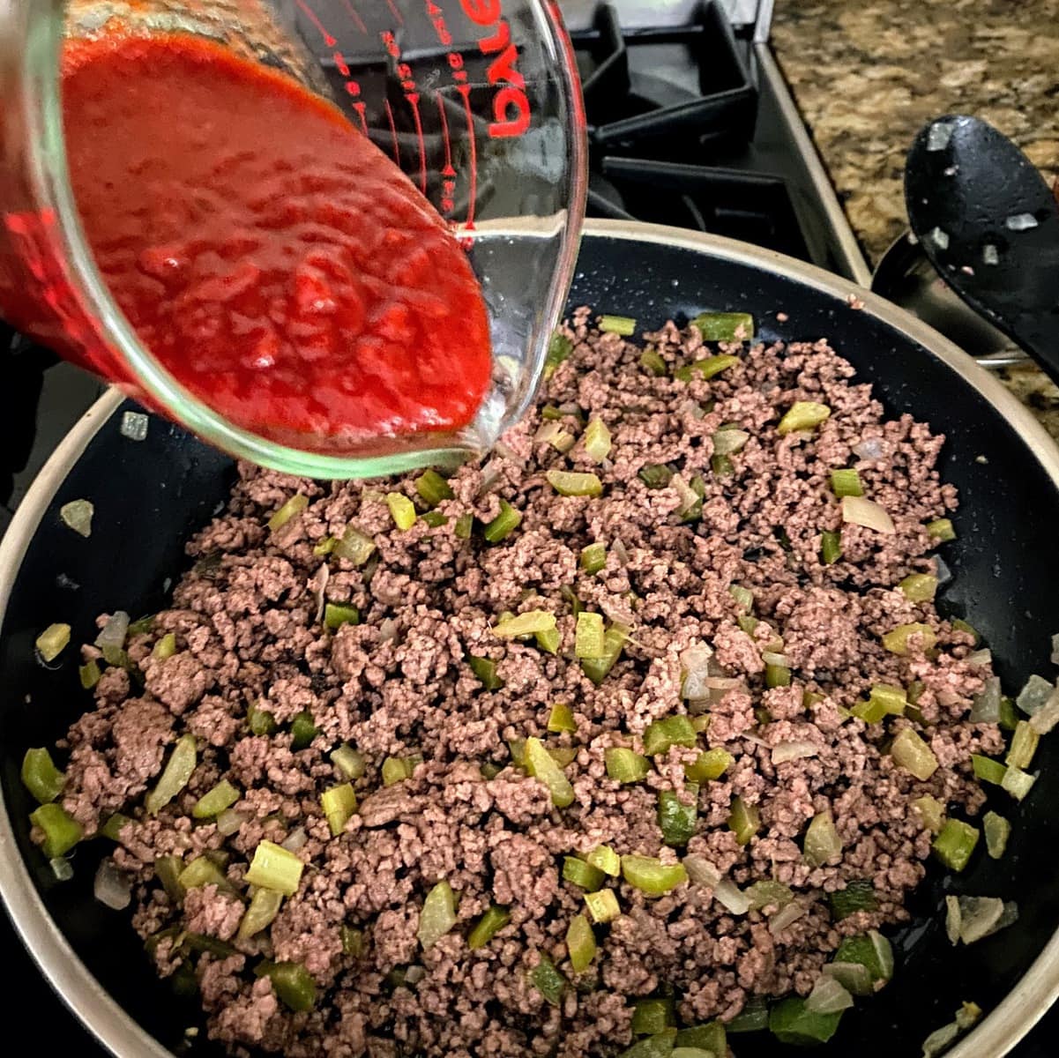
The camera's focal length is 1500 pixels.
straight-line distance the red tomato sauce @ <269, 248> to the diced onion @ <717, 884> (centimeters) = 16.6
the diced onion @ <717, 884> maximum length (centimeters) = 1.8
